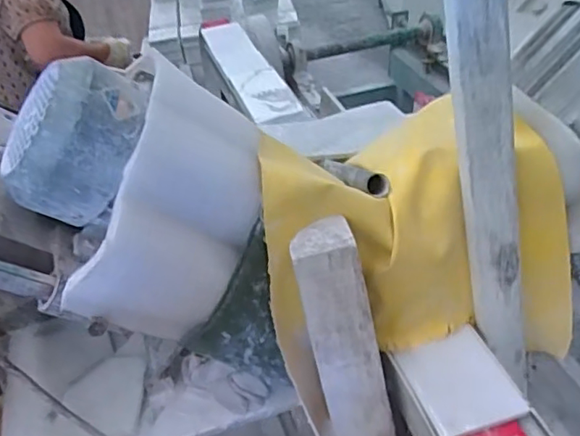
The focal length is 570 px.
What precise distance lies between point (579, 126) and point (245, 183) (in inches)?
14.23

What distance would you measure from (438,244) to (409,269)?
0.04 metres

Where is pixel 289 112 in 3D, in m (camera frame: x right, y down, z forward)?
(-0.002, -0.206, 1.118)

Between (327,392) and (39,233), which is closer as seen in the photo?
(39,233)

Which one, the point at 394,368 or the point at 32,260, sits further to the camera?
the point at 394,368

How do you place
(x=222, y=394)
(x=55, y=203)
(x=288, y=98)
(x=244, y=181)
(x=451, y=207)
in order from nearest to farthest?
1. (x=55, y=203)
2. (x=244, y=181)
3. (x=451, y=207)
4. (x=222, y=394)
5. (x=288, y=98)

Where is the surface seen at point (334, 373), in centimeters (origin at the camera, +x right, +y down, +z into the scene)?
(4.7, 16.3, 60.2)

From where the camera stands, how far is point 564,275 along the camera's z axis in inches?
26.52

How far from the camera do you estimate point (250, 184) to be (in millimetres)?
565

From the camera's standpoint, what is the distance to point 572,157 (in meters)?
0.62

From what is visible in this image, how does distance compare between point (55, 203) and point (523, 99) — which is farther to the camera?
point (523, 99)

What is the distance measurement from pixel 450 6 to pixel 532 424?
425 millimetres

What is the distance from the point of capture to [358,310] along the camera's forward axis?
1.887 feet

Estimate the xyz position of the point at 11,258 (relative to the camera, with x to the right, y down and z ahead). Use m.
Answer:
(-0.261, 0.038, 0.522)

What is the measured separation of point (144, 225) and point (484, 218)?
0.36 meters

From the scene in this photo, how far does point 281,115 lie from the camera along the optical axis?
1.11 m

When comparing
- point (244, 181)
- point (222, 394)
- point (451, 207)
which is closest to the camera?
point (244, 181)

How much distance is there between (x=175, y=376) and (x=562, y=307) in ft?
1.56

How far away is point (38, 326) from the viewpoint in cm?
79.9

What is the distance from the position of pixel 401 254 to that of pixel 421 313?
0.09m

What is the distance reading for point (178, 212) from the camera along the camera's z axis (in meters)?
0.53

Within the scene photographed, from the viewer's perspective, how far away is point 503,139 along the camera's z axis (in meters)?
0.59

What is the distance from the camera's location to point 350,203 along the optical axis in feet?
1.94
